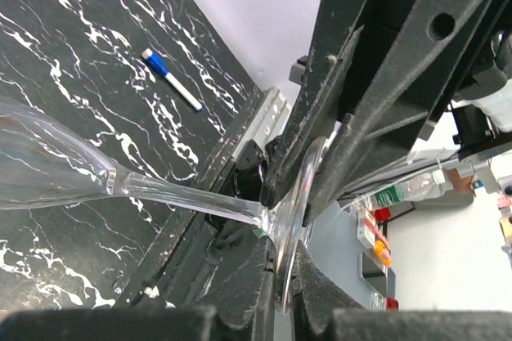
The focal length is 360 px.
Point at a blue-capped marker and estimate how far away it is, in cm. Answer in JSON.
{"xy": [152, 60], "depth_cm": 48.6}
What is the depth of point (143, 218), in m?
0.417
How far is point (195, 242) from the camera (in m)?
0.473
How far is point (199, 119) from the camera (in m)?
0.546
